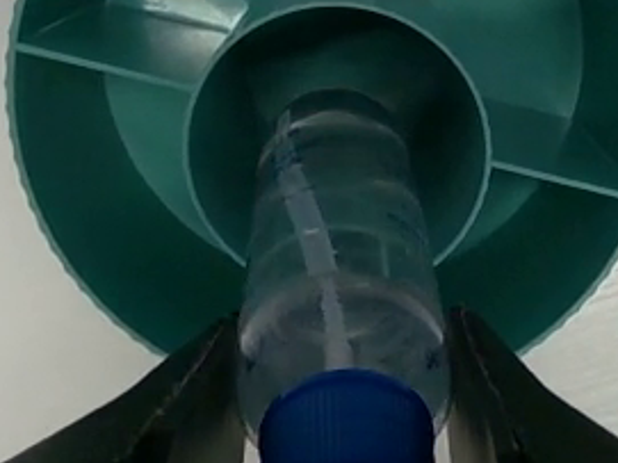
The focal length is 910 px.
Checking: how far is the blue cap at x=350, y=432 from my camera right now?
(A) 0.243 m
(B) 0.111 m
(B) 0.111 m
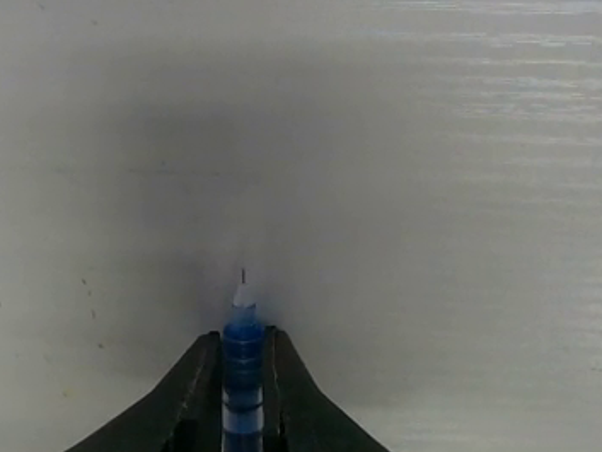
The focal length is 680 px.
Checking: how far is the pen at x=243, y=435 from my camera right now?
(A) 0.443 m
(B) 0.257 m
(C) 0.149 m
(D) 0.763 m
(C) 0.149 m
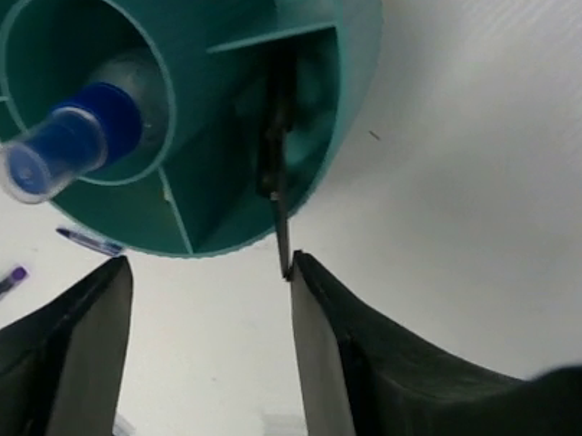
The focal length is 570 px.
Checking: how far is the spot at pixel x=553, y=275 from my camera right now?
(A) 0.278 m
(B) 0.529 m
(A) 0.278 m
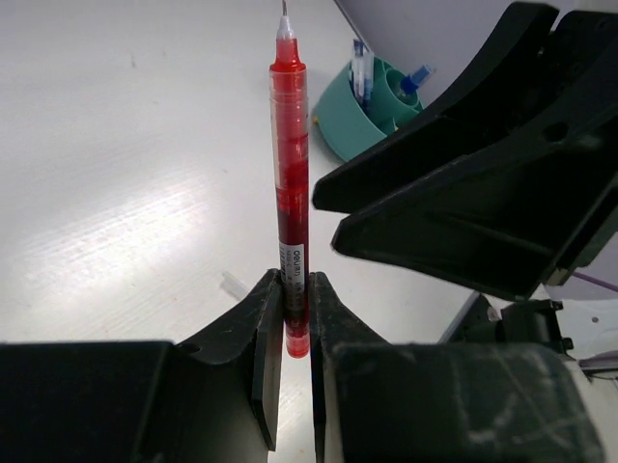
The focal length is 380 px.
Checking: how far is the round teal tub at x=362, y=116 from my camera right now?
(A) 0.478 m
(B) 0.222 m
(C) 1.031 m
(A) 0.478 m
